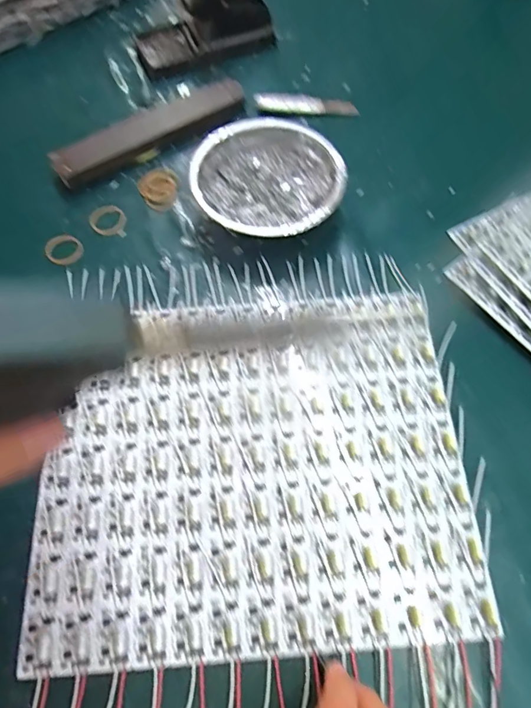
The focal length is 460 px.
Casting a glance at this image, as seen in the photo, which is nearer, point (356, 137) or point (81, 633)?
point (81, 633)

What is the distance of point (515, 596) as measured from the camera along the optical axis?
0.293 metres

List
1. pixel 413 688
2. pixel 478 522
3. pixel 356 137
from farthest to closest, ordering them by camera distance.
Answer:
pixel 356 137 → pixel 478 522 → pixel 413 688

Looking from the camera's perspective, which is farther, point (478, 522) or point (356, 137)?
point (356, 137)

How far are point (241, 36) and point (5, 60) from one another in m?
0.276

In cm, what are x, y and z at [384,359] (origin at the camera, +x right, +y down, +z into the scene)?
(9.2, 0.4, 35.6)

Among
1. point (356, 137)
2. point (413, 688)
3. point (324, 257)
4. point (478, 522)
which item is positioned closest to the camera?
point (413, 688)

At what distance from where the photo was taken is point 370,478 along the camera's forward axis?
31.9 centimetres

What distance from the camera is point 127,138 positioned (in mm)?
437

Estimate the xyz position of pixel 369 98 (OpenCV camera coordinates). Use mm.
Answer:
(110, -272, 492)

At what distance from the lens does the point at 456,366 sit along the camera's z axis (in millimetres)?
353

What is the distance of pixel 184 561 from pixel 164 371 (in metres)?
0.132

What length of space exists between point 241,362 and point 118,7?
0.517 m

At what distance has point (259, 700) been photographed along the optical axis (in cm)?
26.4

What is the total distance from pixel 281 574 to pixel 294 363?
14.5cm

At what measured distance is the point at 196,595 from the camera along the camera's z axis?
28.9 cm

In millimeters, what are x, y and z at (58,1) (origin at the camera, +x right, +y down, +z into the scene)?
(-243, -414, 543)

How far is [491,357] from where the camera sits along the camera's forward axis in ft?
1.175

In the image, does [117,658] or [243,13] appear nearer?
[117,658]

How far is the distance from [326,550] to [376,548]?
33 mm

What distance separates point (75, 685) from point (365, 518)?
0.200m

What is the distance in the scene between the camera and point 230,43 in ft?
1.671

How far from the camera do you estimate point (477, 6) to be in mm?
567
